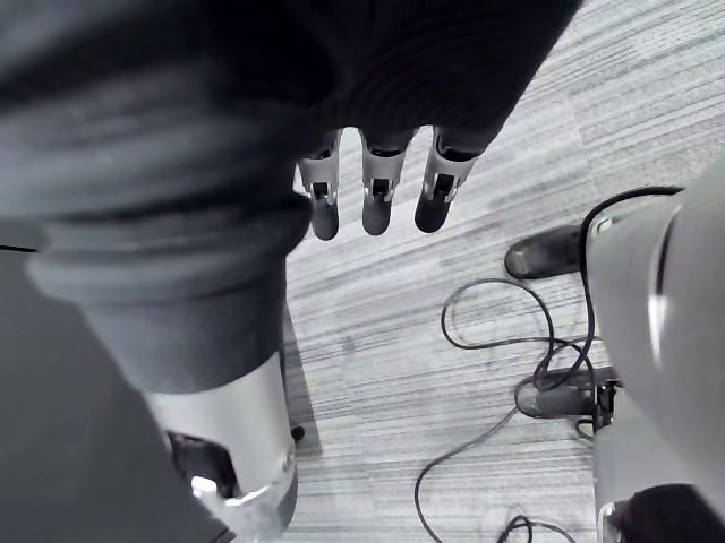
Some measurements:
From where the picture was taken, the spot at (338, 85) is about 59 mm away.
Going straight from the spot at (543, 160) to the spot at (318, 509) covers 785 mm.
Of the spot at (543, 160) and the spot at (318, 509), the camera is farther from the spot at (318, 509).
